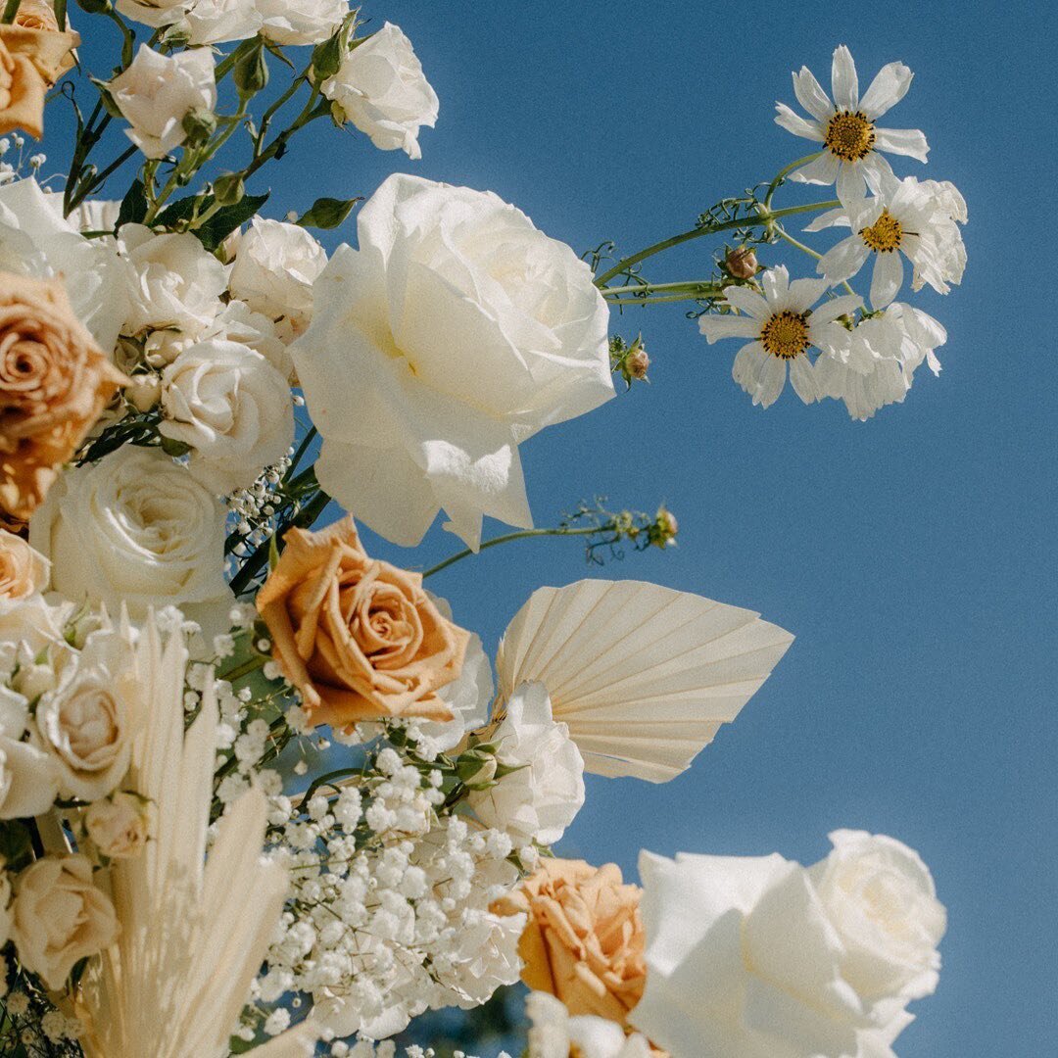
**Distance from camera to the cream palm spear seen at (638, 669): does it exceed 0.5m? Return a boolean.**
True

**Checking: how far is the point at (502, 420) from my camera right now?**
Close to 0.718m.

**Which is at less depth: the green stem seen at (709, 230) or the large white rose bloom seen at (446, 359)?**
It's the large white rose bloom.

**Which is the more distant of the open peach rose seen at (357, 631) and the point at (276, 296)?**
The point at (276, 296), it's more distant.

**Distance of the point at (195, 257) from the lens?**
It's about 0.740m away.

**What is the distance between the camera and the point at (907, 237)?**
It's roughly 0.926m from the lens.

